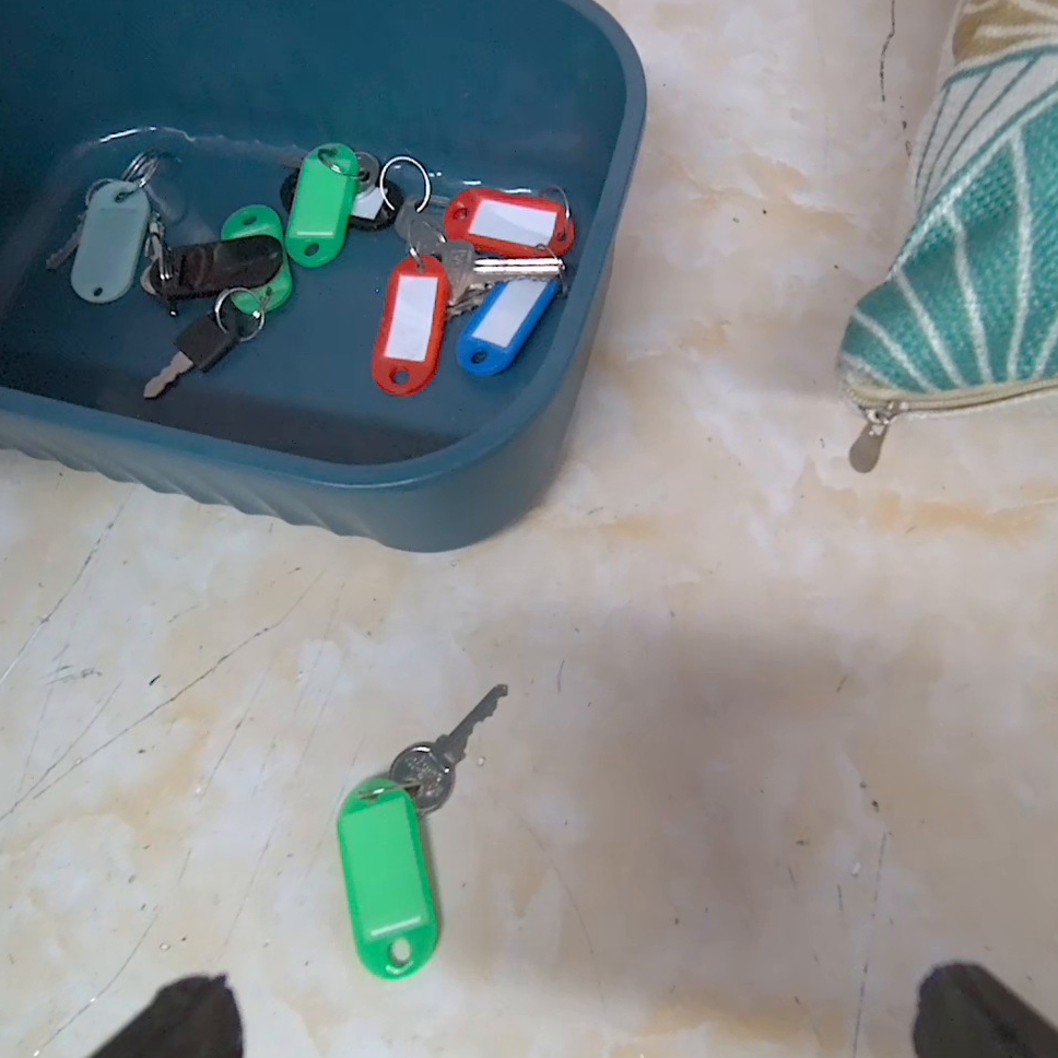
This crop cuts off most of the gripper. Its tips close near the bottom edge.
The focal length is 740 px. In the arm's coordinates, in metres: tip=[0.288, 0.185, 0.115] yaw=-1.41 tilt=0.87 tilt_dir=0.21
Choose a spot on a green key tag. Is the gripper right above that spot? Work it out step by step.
Green key tag: at (377, 821)
Going straight down, the gripper lands at: (598, 991)
Error right in the image ≈ -0.060 m
Error up in the image ≈ 0.040 m
Image right, in the arm's axes = (cos(yaw), sin(yaw)) = (cos(-1.41), sin(-1.41)) = (0.160, -0.987)
Image up, in the arm's axes = (-sin(yaw), cos(yaw)) = (0.987, 0.160)
Move = error right × image right + error up × image up = -0.060 × (0.160, -0.987) + 0.040 × (0.987, 0.160) = (0.030, 0.066) m
New position = tip + move = (0.288, 0.185) + (0.030, 0.066) = (0.318, 0.251) m
Distance to move = √(0.030² + 0.066²) = 0.072 m
Lined up (within 0.02 m)? 0.072 ≥ 0.02, so no
